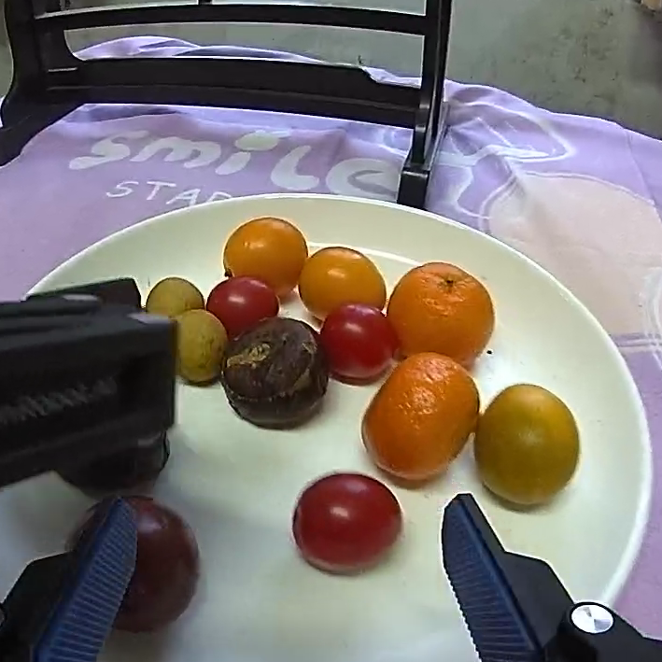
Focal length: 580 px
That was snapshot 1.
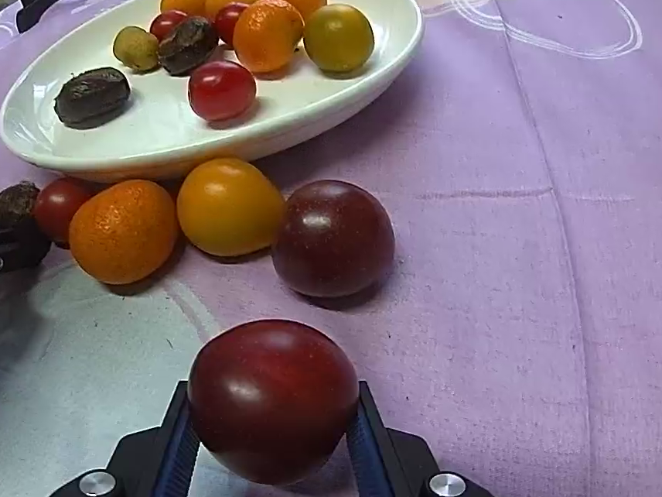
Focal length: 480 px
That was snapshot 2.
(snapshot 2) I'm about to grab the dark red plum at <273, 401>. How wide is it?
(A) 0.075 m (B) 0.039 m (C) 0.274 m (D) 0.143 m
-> B
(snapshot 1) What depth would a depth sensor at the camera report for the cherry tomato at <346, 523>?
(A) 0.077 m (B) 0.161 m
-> B
